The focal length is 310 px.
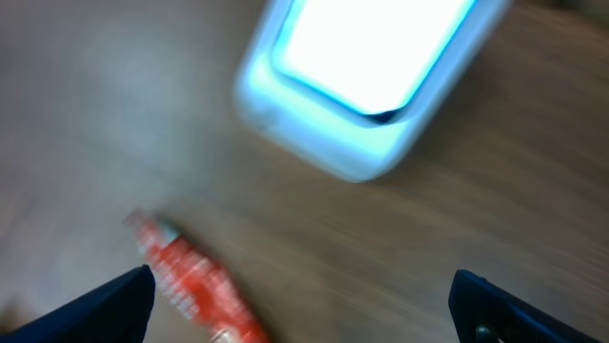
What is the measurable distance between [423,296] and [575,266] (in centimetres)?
11.0

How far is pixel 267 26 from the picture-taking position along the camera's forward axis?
224mm

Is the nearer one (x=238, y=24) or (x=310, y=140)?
(x=310, y=140)

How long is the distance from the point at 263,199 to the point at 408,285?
0.389 ft

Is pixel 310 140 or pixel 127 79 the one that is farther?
pixel 127 79

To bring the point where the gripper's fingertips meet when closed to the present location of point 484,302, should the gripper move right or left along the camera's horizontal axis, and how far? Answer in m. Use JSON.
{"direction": "right", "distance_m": 0.047}

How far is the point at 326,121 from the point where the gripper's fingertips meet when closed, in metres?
0.089

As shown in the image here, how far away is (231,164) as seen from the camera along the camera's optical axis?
220 mm

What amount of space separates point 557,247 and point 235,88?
0.839 ft

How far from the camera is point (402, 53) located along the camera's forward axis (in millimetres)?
147

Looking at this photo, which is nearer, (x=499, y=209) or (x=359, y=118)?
(x=359, y=118)

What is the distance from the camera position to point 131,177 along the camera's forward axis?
0.220m

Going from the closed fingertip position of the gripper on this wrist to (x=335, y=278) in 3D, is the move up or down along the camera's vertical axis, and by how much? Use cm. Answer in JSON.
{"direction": "down", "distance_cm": 4.1}

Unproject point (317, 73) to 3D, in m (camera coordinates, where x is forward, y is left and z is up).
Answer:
(0.155, -0.008, 0.048)

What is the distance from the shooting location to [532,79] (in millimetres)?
222

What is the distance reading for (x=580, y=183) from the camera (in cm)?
21.9

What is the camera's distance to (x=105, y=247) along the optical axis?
0.713ft

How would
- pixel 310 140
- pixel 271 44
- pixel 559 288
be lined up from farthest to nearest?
pixel 559 288, pixel 310 140, pixel 271 44

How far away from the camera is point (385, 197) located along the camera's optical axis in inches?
8.60

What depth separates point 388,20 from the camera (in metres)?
0.145

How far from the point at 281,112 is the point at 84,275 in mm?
183

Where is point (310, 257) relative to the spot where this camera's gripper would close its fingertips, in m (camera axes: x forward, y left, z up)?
(0.122, -0.006, -0.026)

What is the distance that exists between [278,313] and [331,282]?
4.3 centimetres

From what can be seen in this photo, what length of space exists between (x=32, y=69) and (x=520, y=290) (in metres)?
0.385

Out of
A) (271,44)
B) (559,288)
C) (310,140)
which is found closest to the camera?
(271,44)

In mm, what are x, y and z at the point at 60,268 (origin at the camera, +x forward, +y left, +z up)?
(217, 171, -69)

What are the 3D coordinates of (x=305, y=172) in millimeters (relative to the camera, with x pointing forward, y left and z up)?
(220, -3, -2)
